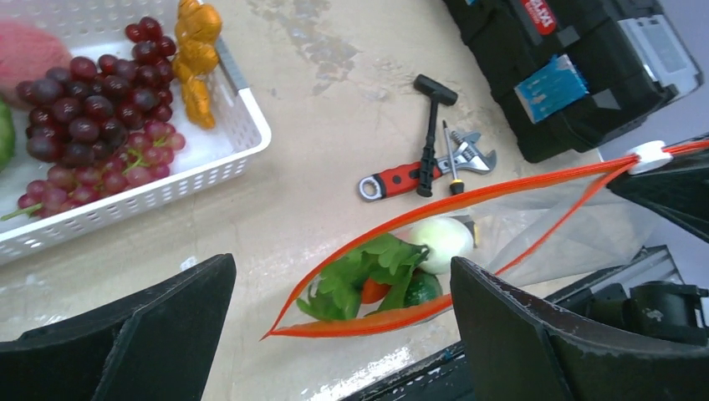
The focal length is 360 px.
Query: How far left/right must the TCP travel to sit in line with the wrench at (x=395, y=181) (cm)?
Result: right 5.6 centimetres
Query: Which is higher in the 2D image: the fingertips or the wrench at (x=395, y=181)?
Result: the wrench at (x=395, y=181)
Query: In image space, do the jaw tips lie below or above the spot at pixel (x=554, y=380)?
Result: above
